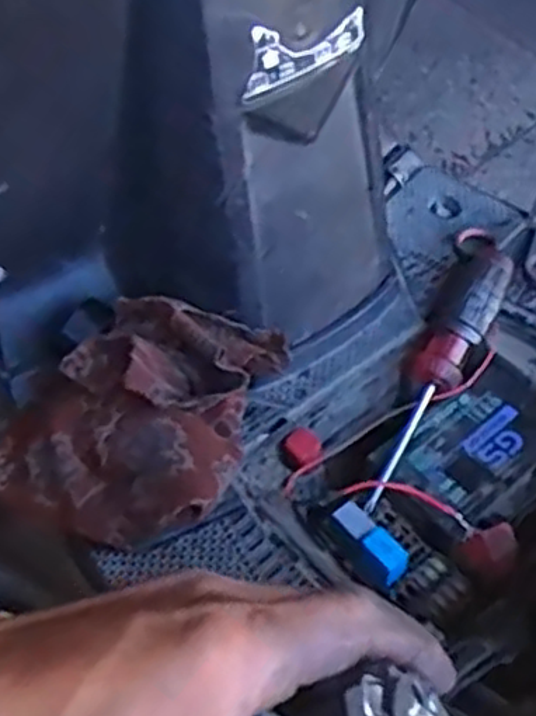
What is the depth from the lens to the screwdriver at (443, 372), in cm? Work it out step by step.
Edges: (496, 246), (365, 508)
Physical size across the line of sight ≈ 18.2 cm
Apparent size = √((496 - 365)² + (508 - 246)²) = 293 px
Focal length ≈ 860 px
Depth = focal length · physical size / apparent size = 860 · 18.2 / 293 = 53.4 cm
